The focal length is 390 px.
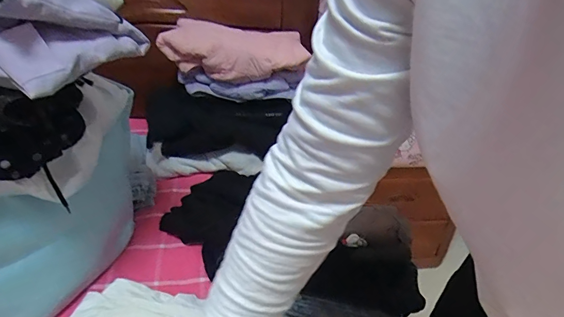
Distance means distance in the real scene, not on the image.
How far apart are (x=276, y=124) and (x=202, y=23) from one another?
382 millimetres

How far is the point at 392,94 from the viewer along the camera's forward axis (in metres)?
0.276

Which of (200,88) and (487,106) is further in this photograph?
(200,88)

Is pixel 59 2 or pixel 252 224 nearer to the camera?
pixel 252 224

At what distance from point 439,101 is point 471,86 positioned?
22 mm

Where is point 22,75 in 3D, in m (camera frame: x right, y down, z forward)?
(-0.272, -0.088, 0.412)

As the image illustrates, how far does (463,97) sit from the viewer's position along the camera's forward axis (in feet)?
0.721

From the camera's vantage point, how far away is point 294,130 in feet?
1.097

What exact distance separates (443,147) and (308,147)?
120 mm

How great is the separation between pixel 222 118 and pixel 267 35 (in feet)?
0.940

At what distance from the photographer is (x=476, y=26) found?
0.205 metres

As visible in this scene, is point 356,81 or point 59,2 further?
point 59,2

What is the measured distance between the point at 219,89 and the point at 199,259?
498 millimetres

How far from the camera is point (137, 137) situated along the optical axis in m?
1.252

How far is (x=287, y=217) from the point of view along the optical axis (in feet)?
1.157

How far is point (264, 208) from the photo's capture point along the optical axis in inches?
14.10

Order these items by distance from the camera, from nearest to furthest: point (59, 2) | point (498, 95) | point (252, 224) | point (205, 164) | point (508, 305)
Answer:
point (498, 95) < point (508, 305) < point (252, 224) < point (59, 2) < point (205, 164)

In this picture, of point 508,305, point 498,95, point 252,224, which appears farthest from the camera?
point 252,224

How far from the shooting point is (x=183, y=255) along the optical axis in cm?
86.1

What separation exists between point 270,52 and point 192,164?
1.255 ft

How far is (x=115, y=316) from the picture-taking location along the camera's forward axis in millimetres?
684

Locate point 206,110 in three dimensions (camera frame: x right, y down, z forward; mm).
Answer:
(-213, -135, 1112)

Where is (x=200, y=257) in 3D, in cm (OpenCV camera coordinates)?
(-17.8, 21.8, 86.0)
